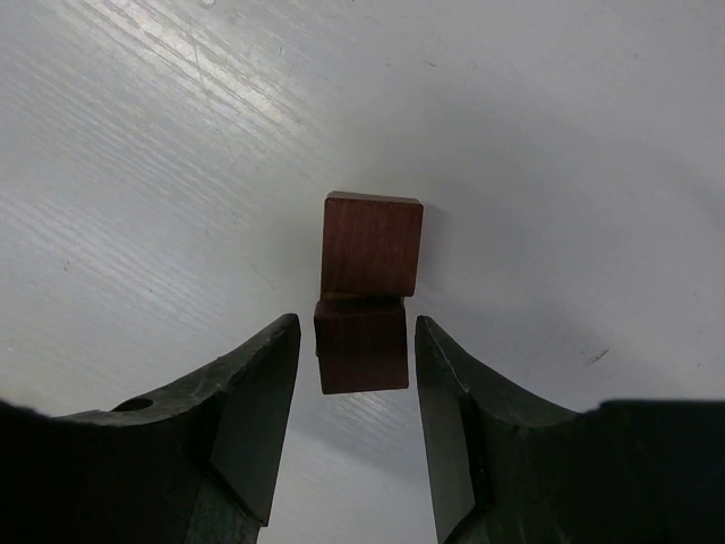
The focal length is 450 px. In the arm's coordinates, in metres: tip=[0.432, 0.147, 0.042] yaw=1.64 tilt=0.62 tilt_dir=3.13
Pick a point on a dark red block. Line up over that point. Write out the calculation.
Dark red block: at (370, 237)
Going straight down, the gripper lands at: (355, 325)
Offset right in the image ≈ 0.005 m
Offset up in the image ≈ 0.031 m
Image right, in the arm's axes = (cos(yaw), sin(yaw)) = (cos(1.64), sin(1.64)) = (-0.069, 0.998)
Image up, in the arm's axes = (-sin(yaw), cos(yaw)) = (-0.998, -0.069)
Move = offset right * image right + offset up * image up = 0.005 * (-0.069, 0.998) + 0.031 * (-0.998, -0.069) = (-0.031, 0.003) m
New position = tip + move = (0.432, 0.147) + (-0.031, 0.003) = (0.401, 0.150) m
Distance to move = sqrt((-0.031)^2 + 0.003^2) = 0.031 m
Lined up already (within 0.02 m)? 0.031 >= 0.02, so no
